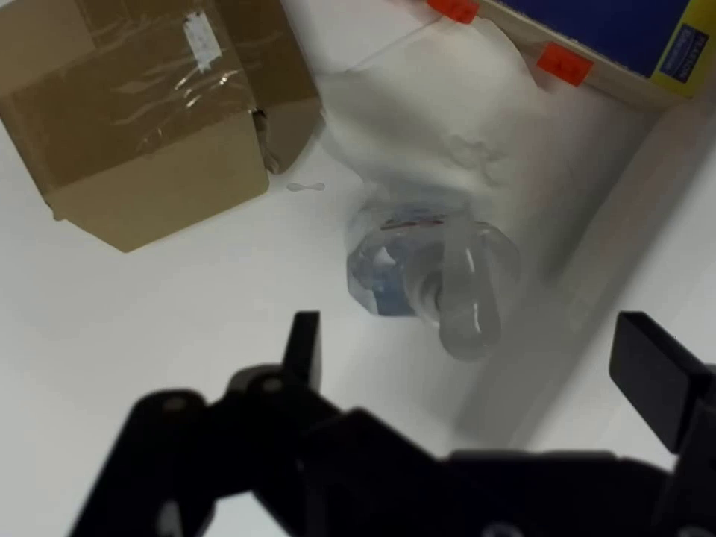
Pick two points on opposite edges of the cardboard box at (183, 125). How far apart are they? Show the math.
Actual size ≈ 14.6 cm
Edges: (5, 125), (314, 125)
Size in the image = 314 − 5 = 309 px
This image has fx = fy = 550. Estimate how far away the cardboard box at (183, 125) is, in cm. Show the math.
Depth = focal length × actual size / size in the image = 550 × 14.6 / 309 = 26.0 cm
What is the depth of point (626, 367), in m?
0.153
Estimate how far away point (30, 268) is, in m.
0.329
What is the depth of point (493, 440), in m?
0.362
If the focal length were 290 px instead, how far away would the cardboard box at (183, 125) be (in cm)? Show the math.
Depth = focal length × actual size / size in the image = 290 × 14.6 / 309 = 13.7 cm
